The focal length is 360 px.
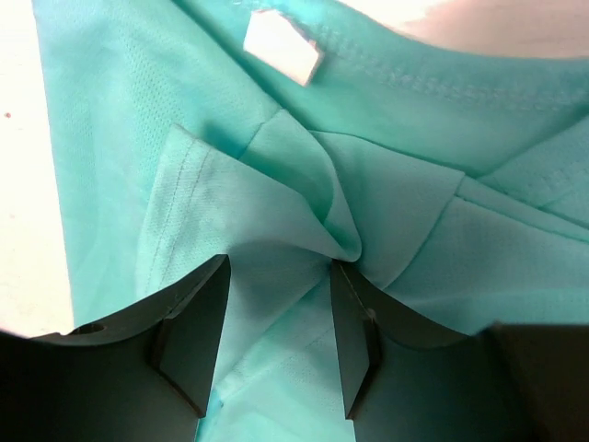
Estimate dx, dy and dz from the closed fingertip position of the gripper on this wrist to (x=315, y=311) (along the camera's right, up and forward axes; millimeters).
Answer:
(16, -22, 13)

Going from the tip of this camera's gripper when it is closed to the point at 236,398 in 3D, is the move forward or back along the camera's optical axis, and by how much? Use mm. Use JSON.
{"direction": "forward", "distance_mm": 51}

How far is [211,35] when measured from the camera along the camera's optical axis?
12.5 centimetres

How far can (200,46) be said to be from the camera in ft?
0.412

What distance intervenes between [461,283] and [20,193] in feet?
0.796

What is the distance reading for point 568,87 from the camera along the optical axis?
0.312ft

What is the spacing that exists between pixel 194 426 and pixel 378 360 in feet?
0.205

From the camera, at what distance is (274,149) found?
0.437 ft

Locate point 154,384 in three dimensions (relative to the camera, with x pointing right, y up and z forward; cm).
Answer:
(-2.8, -3.1, 7.1)

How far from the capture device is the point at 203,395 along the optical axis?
109 mm

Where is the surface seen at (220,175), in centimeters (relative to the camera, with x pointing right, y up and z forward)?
(-2.8, 2.0, 13.8)

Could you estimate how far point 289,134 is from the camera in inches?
5.07

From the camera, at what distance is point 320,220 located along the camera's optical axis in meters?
0.138

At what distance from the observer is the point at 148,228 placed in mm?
164

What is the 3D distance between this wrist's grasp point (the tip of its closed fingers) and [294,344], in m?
0.046

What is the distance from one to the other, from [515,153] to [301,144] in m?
0.068

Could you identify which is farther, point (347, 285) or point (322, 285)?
point (322, 285)

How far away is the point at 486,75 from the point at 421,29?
2.3 centimetres

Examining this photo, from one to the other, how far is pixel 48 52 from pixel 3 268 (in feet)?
0.654

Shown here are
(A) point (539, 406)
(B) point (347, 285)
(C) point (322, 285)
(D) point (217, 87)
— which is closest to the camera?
(A) point (539, 406)

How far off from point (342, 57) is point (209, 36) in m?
0.049

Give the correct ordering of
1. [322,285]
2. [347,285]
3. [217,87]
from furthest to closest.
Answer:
[322,285], [217,87], [347,285]

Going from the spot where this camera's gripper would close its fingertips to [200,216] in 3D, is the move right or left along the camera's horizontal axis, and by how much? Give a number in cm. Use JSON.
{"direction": "left", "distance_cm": 3.3}

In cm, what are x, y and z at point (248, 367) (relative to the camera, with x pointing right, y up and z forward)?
(-2.4, -7.3, 18.5)

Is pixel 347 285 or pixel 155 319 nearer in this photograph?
pixel 155 319

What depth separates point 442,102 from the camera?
4.24 inches

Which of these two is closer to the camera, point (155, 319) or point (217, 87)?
point (155, 319)
